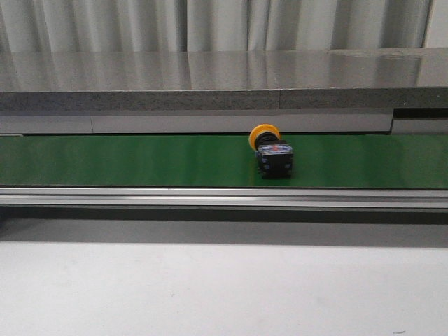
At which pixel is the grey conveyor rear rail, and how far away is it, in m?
(399, 120), 0.672 m
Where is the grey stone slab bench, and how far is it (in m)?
(31, 81), 1.298 m
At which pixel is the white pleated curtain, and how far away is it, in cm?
(26, 26), 125.0 cm
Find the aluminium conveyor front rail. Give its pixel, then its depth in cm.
(114, 197), 36.9 cm
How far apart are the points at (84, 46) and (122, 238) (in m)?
1.17
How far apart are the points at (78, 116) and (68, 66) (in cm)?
71.0
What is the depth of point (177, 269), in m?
0.34
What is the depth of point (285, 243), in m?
0.38
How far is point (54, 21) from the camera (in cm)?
123.2
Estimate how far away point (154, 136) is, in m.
0.48
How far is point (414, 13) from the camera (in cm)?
117.9
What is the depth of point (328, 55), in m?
1.21
